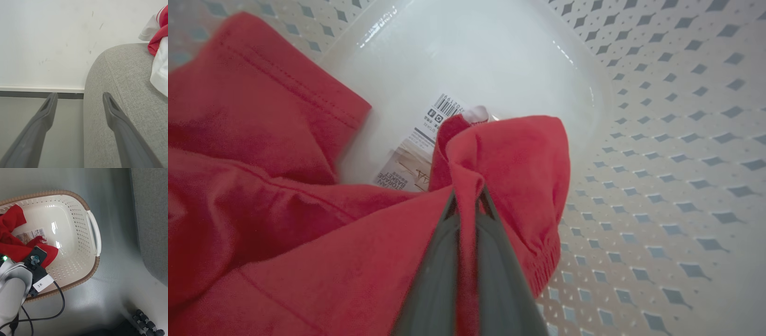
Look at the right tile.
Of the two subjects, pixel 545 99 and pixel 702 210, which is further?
pixel 545 99

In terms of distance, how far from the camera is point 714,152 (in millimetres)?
95

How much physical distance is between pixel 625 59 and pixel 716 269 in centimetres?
12.7

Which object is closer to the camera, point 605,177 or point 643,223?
point 643,223

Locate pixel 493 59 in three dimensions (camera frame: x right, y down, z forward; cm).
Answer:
(2.0, -9.4, 17.8)

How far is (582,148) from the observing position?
16.5 cm

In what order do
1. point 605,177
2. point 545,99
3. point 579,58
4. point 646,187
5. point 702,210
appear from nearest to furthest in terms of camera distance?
point 702,210
point 646,187
point 605,177
point 579,58
point 545,99

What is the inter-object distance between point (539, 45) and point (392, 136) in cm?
13.3

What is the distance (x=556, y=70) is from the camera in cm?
17.7

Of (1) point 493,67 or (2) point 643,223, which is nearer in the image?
(2) point 643,223

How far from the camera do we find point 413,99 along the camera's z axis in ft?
0.564

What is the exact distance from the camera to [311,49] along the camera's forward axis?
0.137m

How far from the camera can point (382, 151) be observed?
6.64 inches

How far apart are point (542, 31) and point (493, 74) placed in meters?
0.045

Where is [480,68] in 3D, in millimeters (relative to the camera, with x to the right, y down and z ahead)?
(9, -86, 177)

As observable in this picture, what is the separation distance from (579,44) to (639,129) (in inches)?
2.85

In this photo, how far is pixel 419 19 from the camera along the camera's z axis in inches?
6.45

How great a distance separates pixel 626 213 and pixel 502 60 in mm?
140

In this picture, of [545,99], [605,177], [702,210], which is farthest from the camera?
[545,99]

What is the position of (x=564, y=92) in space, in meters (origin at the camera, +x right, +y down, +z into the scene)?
(0.077, -0.069, 0.179)

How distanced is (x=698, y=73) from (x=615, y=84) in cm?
4.9

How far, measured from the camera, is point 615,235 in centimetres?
11.7

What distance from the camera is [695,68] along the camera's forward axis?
4.26 inches
